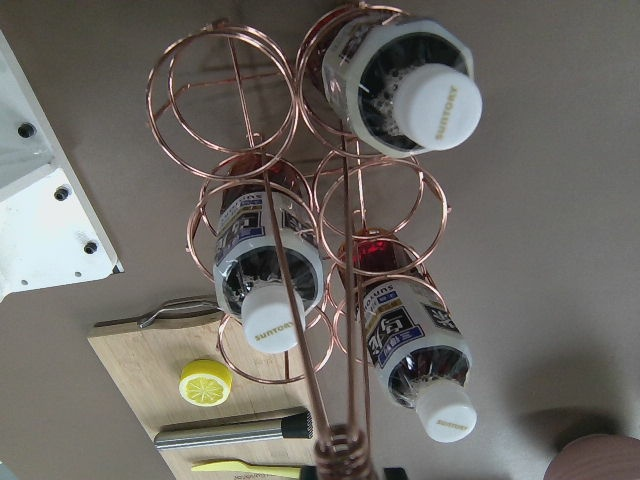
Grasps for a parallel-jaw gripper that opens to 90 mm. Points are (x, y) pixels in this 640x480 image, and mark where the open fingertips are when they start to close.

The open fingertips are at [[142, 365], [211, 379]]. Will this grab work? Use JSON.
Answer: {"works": false, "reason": "finger_hits_object"}

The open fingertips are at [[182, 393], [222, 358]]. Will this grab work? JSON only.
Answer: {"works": true}

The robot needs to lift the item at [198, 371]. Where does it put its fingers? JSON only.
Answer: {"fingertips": [[172, 372], [240, 386]]}

